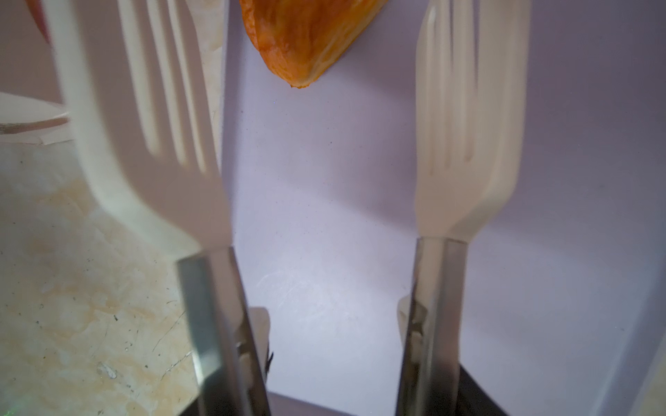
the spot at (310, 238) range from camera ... 0.157m
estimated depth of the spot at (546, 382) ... 0.149m
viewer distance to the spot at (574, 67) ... 0.120m
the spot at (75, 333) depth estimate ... 0.211m
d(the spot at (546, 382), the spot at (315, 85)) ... 0.228m
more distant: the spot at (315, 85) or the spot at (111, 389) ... The spot at (111, 389)
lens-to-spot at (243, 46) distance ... 0.143m
